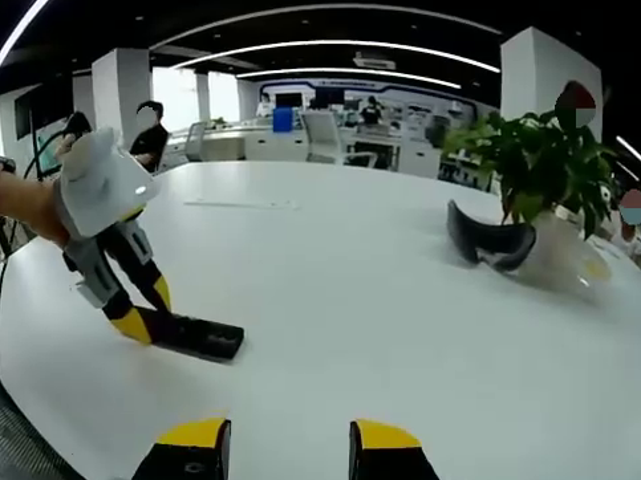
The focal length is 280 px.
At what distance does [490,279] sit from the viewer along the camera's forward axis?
1.280 feet

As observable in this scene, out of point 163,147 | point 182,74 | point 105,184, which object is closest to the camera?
point 105,184

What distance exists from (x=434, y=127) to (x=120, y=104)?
146.83 inches

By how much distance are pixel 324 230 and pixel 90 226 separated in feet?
1.287

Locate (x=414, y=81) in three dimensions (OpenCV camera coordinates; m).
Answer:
(1.996, -3.309, 4.872)

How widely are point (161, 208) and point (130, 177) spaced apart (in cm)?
51.6

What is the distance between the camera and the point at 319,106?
192.16 inches

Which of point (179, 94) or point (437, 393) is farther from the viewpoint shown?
point (179, 94)

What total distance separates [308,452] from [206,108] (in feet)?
18.715

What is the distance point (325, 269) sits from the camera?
384 millimetres

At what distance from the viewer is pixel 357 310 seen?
308 mm

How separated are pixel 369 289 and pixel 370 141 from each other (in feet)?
8.205

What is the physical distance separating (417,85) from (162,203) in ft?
19.018

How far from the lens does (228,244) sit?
17.41 inches

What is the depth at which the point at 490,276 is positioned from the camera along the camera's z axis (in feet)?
1.306

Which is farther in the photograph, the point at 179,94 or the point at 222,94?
the point at 222,94

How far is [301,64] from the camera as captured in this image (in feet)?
16.398

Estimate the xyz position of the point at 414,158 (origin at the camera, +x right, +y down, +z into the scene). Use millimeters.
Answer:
(902, -794, 2492)

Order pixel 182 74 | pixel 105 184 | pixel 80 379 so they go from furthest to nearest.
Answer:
pixel 182 74, pixel 80 379, pixel 105 184

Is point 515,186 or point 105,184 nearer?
point 105,184

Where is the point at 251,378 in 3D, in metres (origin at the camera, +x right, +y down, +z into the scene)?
(-0.058, 0.119, 0.215)

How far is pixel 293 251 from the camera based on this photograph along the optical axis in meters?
0.429

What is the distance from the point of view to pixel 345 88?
16.745 feet
